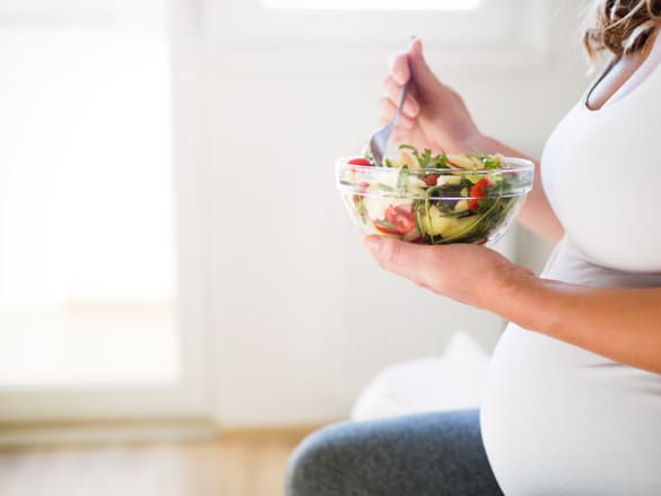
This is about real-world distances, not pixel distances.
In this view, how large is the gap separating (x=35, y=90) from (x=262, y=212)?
706mm

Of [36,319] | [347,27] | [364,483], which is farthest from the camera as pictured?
[36,319]

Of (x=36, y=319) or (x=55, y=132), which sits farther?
(x=36, y=319)

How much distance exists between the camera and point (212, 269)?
1978 millimetres

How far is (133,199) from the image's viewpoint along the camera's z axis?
2.09m

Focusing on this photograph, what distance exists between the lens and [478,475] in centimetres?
86

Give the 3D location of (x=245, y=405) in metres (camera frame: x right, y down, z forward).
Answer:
(-0.25, 0.46, 2.09)

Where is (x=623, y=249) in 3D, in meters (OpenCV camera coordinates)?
(0.27, 0.00, 0.68)

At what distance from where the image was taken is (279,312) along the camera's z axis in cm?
202

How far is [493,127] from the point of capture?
193 centimetres

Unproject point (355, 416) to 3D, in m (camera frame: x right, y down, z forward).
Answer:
(0.06, 0.41, 1.77)

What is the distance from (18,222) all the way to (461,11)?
1366mm

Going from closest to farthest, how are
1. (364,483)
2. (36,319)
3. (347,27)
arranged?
1. (364,483)
2. (347,27)
3. (36,319)

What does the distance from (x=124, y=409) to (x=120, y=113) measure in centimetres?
88

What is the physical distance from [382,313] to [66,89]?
106cm

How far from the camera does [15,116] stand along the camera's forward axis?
1.97 metres

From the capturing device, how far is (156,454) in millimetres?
2039

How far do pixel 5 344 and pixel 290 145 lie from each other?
3.67ft

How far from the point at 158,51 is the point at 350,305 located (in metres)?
0.87

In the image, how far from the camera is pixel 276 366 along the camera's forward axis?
2061mm

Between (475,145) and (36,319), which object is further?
(36,319)

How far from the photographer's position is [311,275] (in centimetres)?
199

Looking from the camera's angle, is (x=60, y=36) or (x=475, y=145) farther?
(x=60, y=36)
